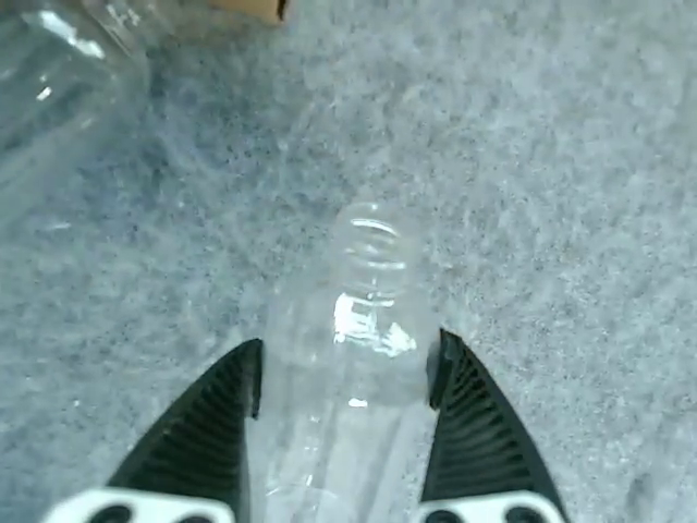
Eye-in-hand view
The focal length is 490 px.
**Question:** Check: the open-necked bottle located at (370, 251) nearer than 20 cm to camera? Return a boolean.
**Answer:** true

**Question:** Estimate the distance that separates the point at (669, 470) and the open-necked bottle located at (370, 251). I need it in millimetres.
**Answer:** 168 mm

